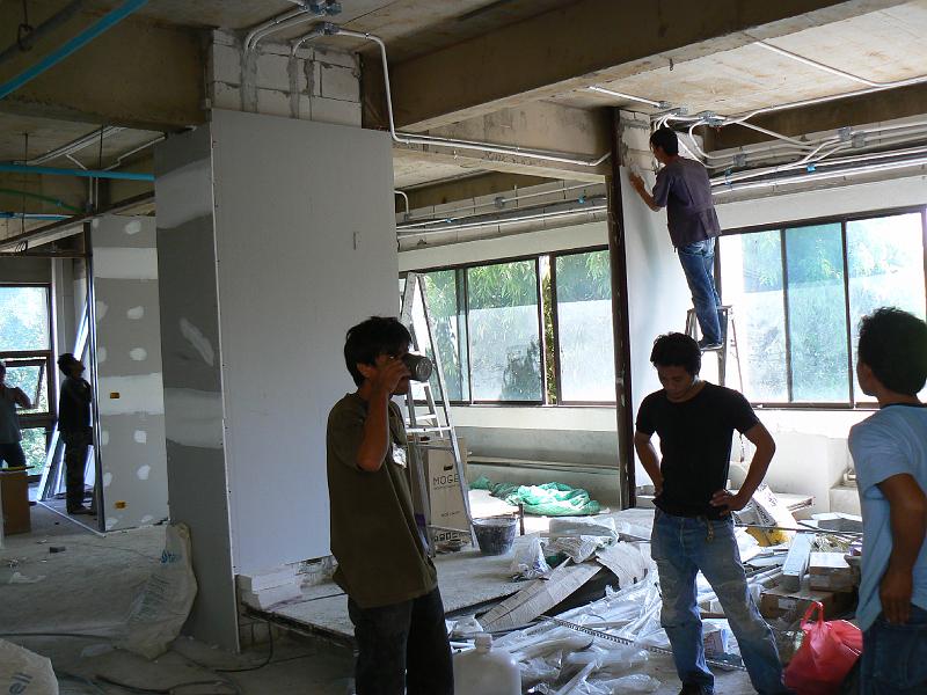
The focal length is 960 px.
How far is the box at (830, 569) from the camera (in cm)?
515.0
